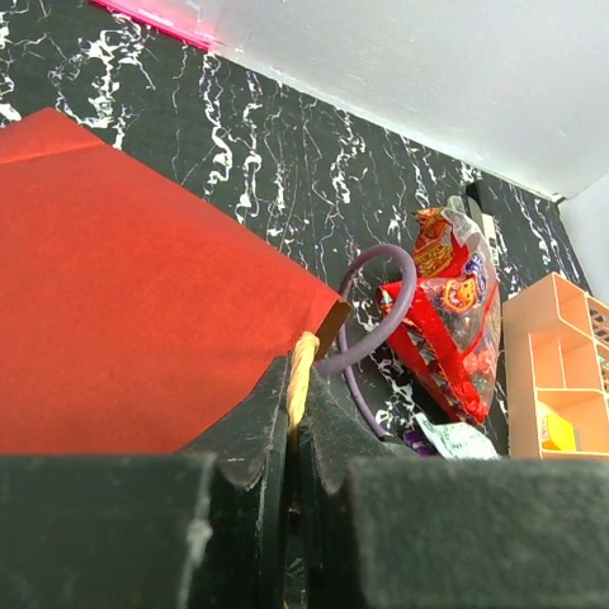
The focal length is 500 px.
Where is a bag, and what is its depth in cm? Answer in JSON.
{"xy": [445, 339], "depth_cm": 48.7}
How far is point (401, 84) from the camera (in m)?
0.77
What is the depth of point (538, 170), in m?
0.95
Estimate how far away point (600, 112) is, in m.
0.84
